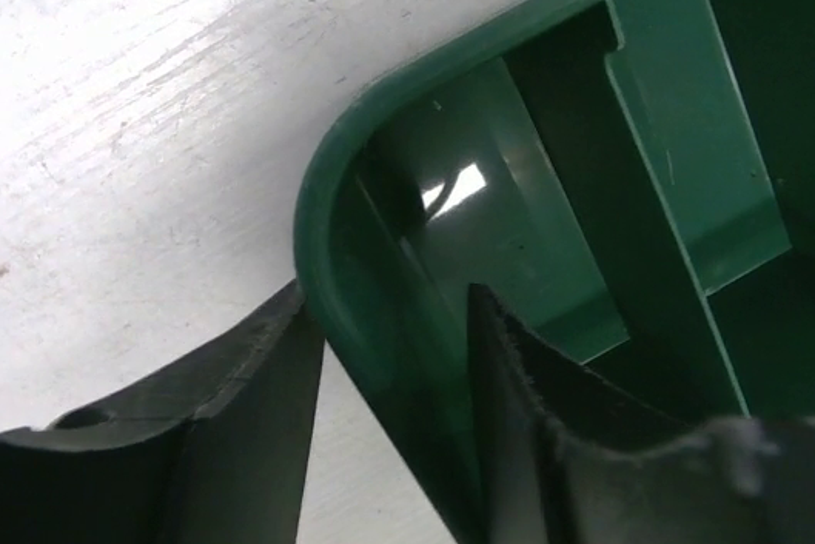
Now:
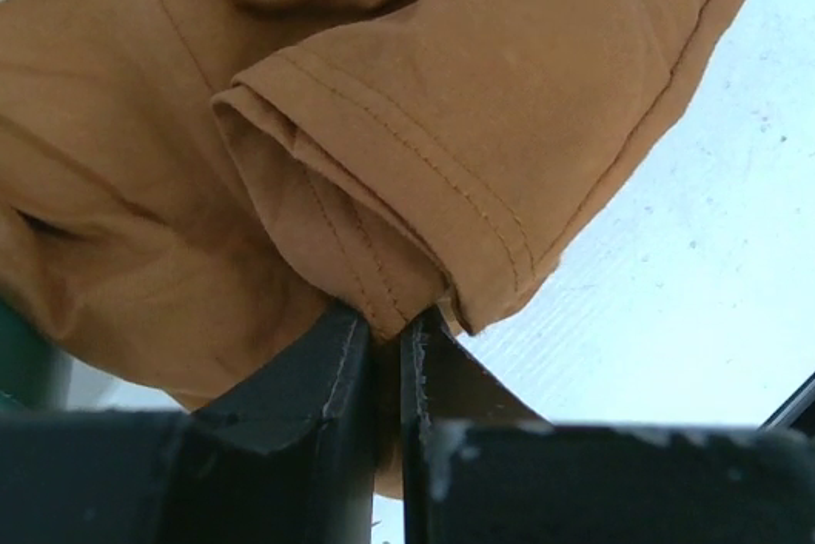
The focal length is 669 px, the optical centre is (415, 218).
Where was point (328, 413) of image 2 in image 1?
on the gripper
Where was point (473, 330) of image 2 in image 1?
moved
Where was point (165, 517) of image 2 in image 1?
on the gripper
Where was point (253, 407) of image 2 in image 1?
on the gripper
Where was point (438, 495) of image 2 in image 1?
on the gripper
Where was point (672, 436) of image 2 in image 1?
on the gripper
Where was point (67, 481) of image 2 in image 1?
on the gripper
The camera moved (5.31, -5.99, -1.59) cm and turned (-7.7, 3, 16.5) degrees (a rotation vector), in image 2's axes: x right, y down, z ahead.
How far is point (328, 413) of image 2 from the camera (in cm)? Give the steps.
In image 1: it moves with the camera, so can't triangulate
Depth ≈ 7.6 cm
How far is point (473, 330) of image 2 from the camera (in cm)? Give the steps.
In image 1: it moved, so can't triangulate
Depth ≈ 13.4 cm
